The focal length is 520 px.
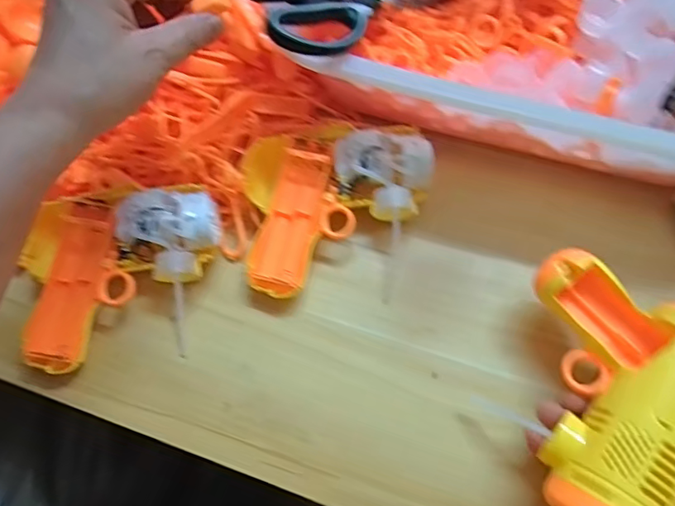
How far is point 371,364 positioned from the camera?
361 mm

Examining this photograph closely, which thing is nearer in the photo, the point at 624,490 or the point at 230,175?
the point at 624,490

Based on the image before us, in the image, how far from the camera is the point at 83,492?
1.976 feet

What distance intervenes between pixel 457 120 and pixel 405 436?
0.744 feet

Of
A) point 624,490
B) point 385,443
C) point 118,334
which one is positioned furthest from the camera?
point 118,334

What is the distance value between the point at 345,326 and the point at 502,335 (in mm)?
109

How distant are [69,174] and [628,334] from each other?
0.397 m

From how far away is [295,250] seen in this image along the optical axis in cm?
37.9

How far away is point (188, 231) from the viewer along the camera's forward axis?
356mm

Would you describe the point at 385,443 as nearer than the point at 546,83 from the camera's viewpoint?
Yes

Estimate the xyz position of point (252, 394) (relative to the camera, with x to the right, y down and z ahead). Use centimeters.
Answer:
(-5.7, 9.6, 35.3)

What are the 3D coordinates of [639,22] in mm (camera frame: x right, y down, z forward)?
(224, -170, 387)

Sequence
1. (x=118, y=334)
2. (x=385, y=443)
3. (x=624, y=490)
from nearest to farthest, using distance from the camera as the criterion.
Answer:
(x=624, y=490)
(x=385, y=443)
(x=118, y=334)

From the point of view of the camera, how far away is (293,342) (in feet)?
1.194

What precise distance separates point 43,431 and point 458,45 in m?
0.556

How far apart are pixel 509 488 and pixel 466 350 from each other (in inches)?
3.46

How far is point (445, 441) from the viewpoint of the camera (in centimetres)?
33.8

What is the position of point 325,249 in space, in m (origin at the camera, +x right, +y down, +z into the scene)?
(-0.009, -0.003, 0.391)

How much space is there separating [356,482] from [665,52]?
0.373m

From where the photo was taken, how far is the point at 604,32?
1.283ft

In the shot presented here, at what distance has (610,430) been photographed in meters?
0.273

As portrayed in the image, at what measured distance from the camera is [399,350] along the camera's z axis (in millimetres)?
364
